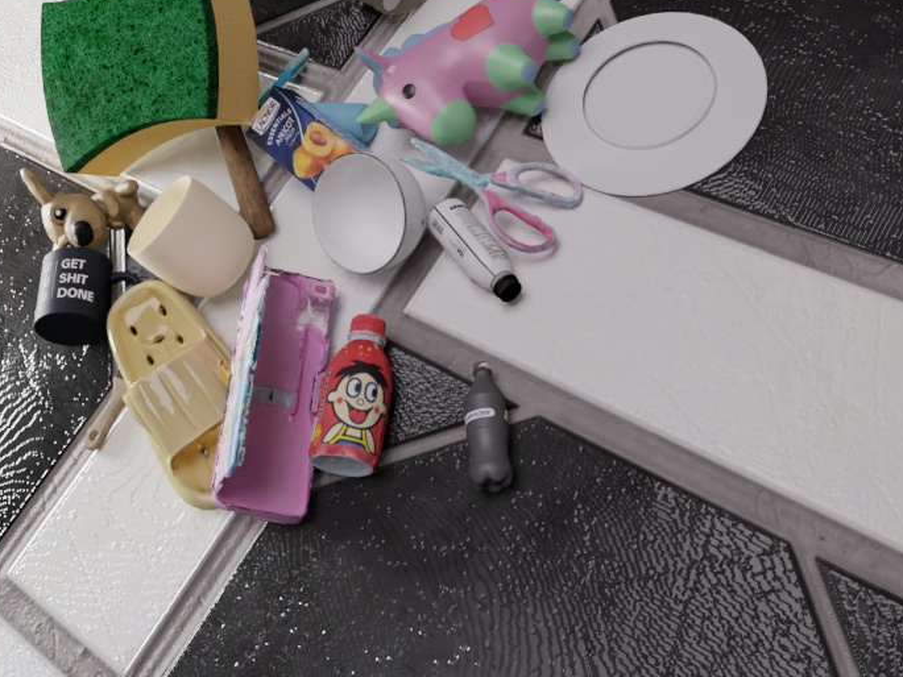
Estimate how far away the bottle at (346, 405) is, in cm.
104.9
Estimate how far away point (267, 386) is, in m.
1.002
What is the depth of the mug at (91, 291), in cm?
123.5
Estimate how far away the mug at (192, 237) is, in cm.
119.0
